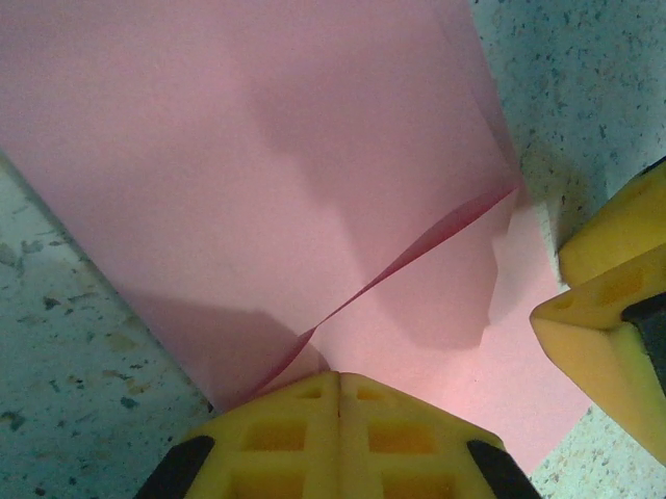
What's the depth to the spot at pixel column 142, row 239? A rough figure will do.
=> I'd estimate 3in.
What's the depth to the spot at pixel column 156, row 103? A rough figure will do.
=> I'd estimate 3in.
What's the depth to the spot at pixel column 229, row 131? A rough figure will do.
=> I'd estimate 3in.
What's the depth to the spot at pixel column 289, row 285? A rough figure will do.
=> I'd estimate 3in.
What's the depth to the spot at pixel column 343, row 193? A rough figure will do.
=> I'd estimate 4in.
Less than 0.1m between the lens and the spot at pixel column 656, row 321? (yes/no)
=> Yes
